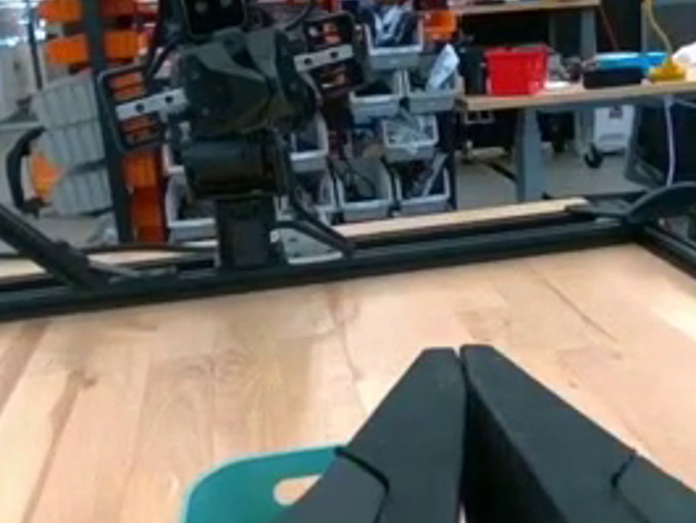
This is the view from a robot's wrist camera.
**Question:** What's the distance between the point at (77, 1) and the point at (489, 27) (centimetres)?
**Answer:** around 197.6 centimetres

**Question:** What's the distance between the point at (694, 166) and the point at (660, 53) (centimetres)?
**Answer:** around 45.2 centimetres

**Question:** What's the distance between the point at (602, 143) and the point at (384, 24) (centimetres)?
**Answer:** around 204.7 centimetres

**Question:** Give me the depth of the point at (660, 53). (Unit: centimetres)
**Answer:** around 258.9 centimetres

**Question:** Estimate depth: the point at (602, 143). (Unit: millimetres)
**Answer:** around 3990 millimetres

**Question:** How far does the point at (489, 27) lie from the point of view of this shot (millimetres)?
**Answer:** around 3840 millimetres

